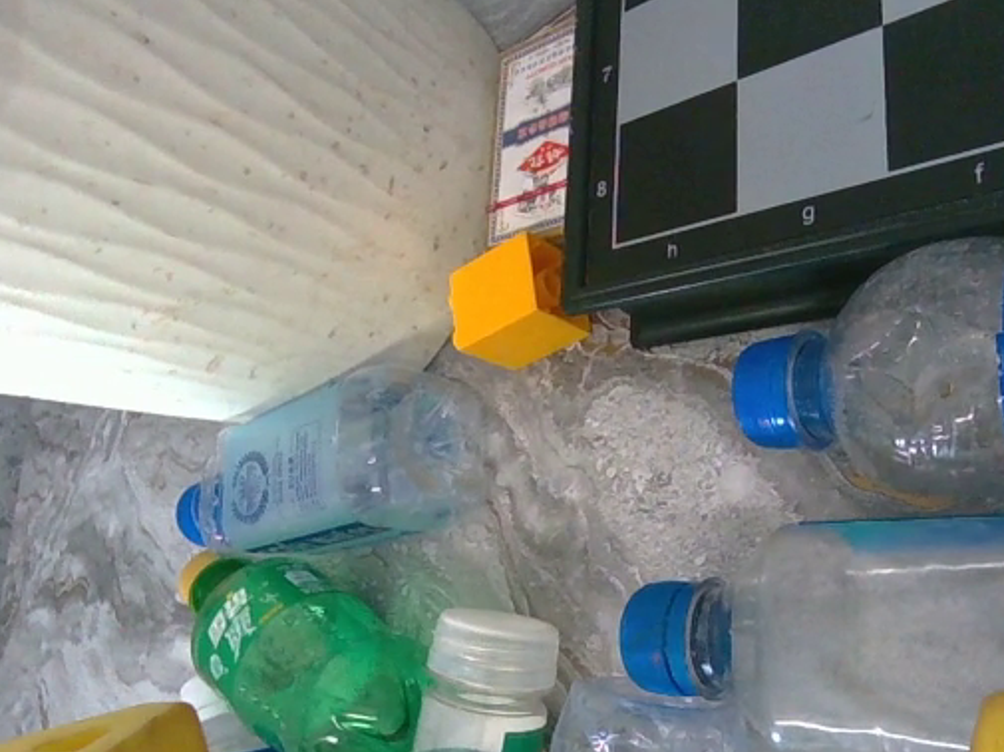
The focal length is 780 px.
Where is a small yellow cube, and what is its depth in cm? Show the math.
Position in the image: (511, 301)
Edges: (489, 249), (533, 362)
Span in the image = √((533 − 489)² + (362 − 249)²) = 121 px
Real span ≈ 4.4 cm
Depth = focal length × real span / span in the image = 780 × 4.4 / 121 = 28.4 cm
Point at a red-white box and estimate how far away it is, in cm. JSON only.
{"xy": [535, 134], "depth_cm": 29.3}
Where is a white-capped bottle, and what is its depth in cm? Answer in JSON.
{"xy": [470, 693], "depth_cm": 23.3}
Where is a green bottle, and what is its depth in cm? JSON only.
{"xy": [303, 681], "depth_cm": 26.7}
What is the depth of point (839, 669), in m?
0.159
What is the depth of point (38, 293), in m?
0.220
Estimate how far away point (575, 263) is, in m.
0.238
